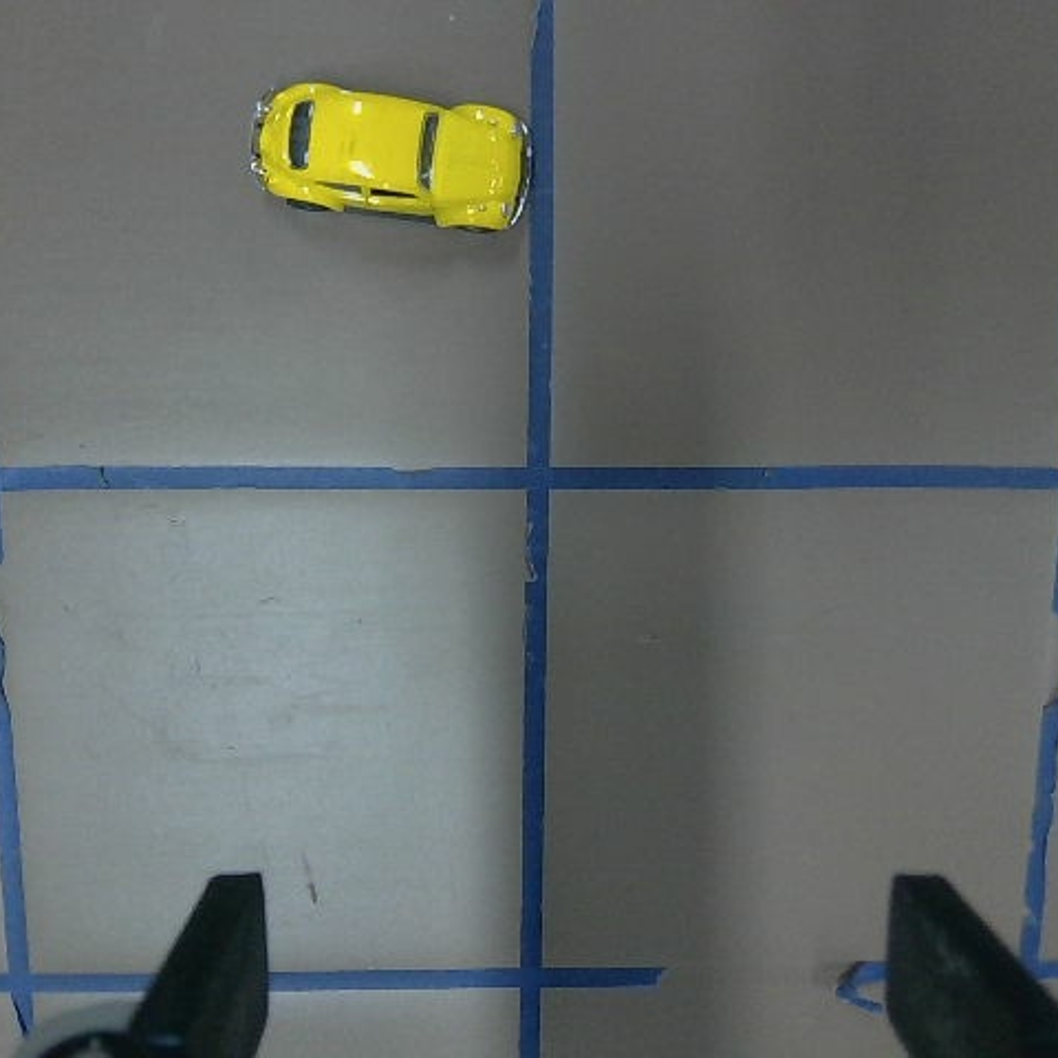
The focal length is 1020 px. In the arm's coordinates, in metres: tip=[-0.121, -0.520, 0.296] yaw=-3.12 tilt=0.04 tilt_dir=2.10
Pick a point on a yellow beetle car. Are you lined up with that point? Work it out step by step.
Yellow beetle car: pixel (331, 148)
Going straight down, the gripper lands at: (505, 565)
Gap right in the image ≈ -0.067 m
Gap up in the image ≈ 0.173 m
Image right, in the arm's axes = (cos(yaw), sin(yaw)) = (cos(-3.12), sin(-3.12)) = (-1.000, -0.022)
Image up, in the arm's axes = (-sin(yaw), cos(yaw)) = (0.022, -1.000)
Move = gap right × image right + gap up × image up = -0.067 × (-1.000, -0.022) + 0.173 × (0.022, -1.000) = (0.071, -0.172) m
Goal = tip + move = (-0.121, -0.520) + (0.071, -0.172) = (-0.050, -0.692) m
Distance to move = √(0.071² + (-0.172)²) = 0.186 m
Lined up (within 0.02 m)? 0.186 ≥ 0.02, so no
